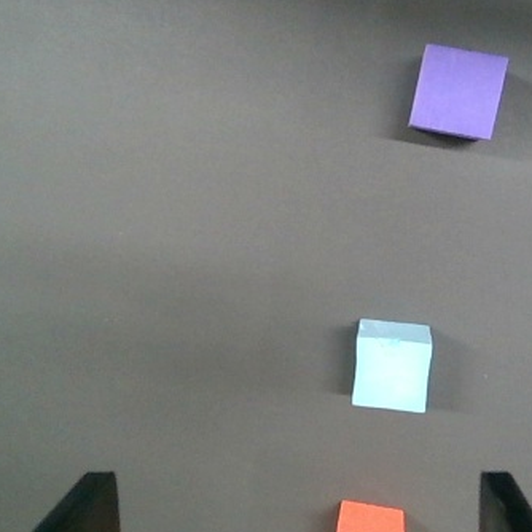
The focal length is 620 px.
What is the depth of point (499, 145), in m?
0.522
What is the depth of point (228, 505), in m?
0.612
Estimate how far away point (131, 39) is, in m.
0.534
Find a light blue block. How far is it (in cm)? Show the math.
Position in the image: (392, 349)
Opposite edges: (388, 408), (397, 322)
Size in the image = sqrt((397 - 388)^2 + (408 - 322)^2) = 86 px
True size ≈ 7.5 cm
Distance from the camera = focal length * true size / size in the image = 620 * 7.5 / 86 = 54.1 cm
